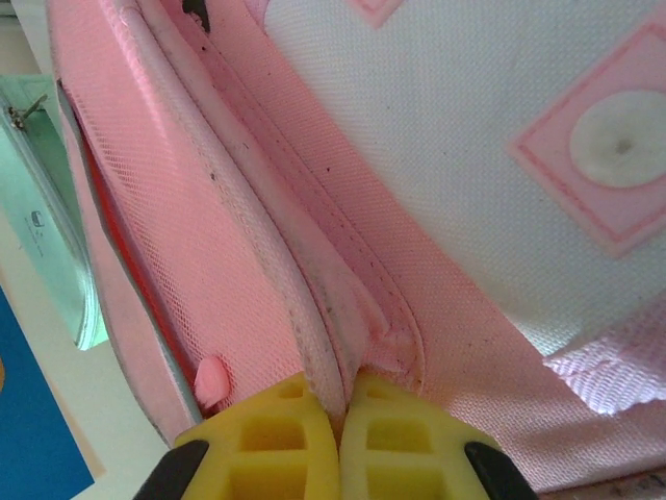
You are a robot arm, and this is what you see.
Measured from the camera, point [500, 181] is 3.4 inches away.
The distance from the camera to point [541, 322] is 3.6 inches.
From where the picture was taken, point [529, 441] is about 4.0 inches away.
